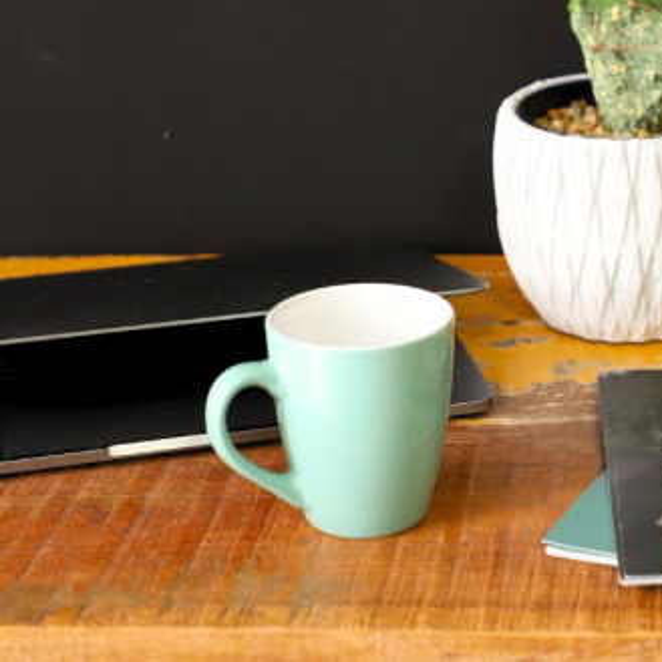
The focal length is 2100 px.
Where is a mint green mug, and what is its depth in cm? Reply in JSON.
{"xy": [351, 405], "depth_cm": 87.5}
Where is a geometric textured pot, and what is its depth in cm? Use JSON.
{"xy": [622, 216], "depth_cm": 105.6}
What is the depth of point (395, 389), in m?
0.877
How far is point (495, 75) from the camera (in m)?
1.221
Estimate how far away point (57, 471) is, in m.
0.950
